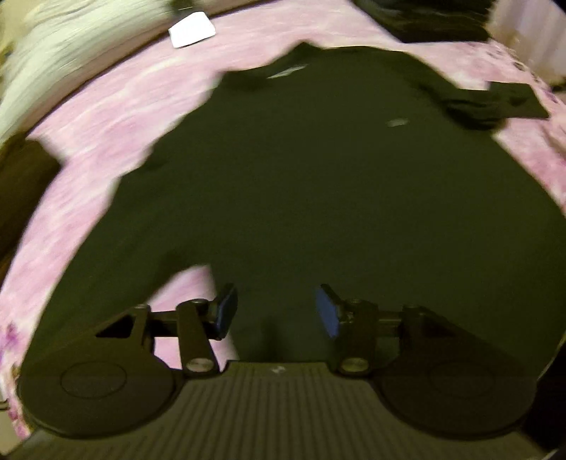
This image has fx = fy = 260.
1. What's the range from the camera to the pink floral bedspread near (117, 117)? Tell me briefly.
Roughly 37.6 cm from the viewpoint.
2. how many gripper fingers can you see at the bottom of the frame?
two
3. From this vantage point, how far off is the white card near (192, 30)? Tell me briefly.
Looks like 44.5 cm.
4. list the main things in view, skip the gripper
dark long-sleeved shirt, pink floral cover, small white card, dark folded fabric
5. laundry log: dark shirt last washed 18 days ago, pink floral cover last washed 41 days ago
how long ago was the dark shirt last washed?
18 days ago
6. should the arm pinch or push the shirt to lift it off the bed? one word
pinch
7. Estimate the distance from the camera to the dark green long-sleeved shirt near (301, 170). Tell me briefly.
Looks like 29.8 cm.
